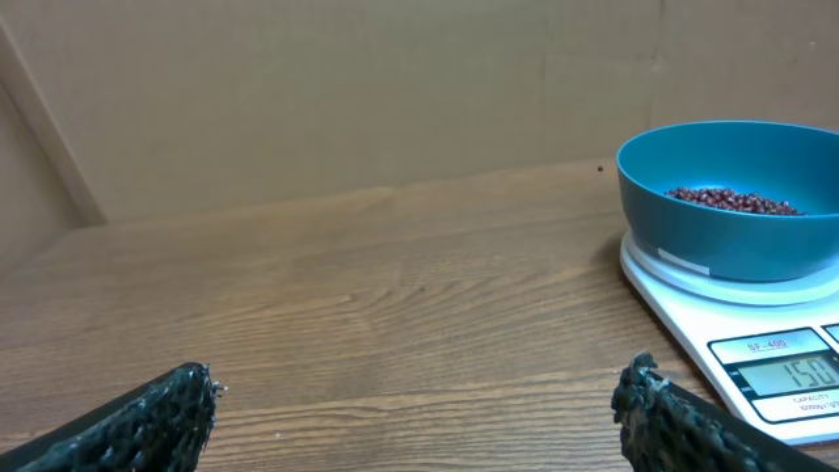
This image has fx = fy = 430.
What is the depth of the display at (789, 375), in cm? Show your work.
Actual size ≈ 1.9 cm
Edges: (787, 360), (791, 391)
Size in pixels = √((791 − 787)² + (391 − 360)²) = 31 px
Depth = focal length × actual size ÷ size in pixels = 430 × 1.9 ÷ 31 = 26.4 cm
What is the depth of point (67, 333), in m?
0.403
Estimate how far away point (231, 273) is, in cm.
45.7
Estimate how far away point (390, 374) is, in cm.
31.0
